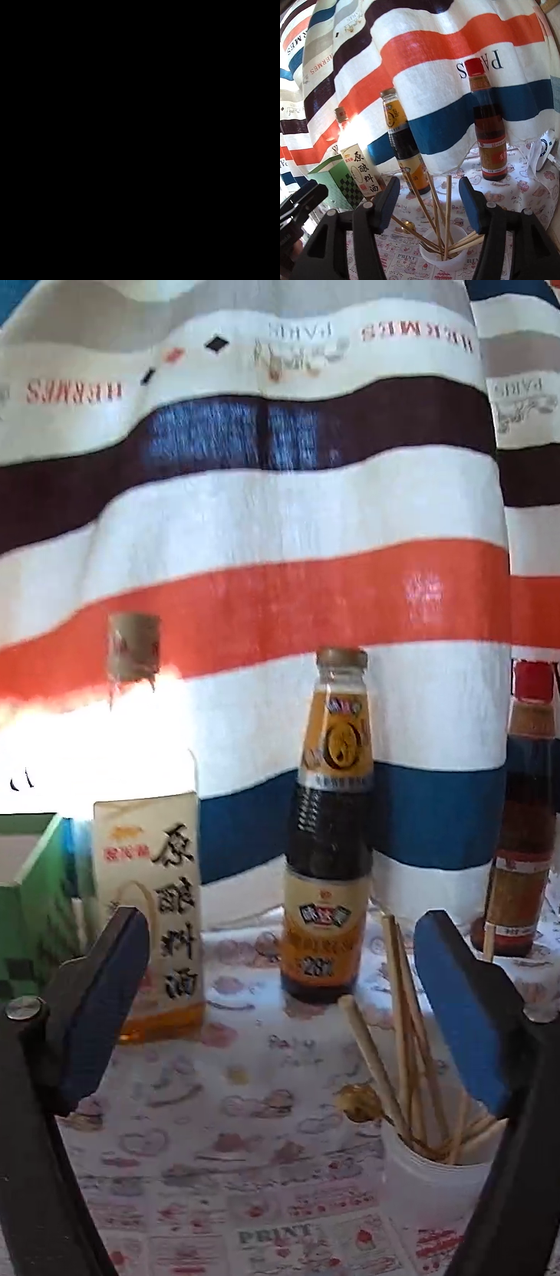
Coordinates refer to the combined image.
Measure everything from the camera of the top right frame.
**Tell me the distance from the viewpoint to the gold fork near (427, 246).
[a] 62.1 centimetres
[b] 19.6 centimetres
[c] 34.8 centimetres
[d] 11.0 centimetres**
b

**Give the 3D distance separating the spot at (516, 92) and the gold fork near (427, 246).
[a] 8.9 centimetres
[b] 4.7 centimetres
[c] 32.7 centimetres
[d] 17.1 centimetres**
c

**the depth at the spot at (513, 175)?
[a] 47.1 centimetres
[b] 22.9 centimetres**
b

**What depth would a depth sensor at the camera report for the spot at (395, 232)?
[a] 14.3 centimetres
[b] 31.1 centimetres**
b

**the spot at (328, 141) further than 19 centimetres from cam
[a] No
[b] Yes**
b

